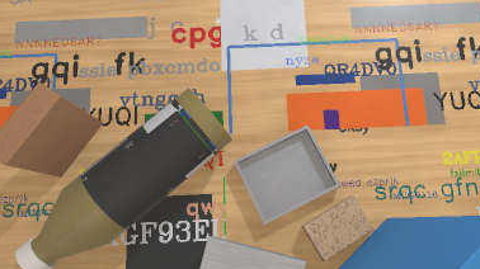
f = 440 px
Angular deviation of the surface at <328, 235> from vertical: 90 deg
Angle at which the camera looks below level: 78 deg
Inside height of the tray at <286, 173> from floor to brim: 8 mm
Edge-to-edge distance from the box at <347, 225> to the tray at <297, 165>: 12 mm
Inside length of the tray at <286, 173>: 70 mm
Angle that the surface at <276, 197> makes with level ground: 0 deg
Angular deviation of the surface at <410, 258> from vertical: 0 deg
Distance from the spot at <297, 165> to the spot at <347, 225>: 68 mm
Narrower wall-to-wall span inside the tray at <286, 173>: 56 mm
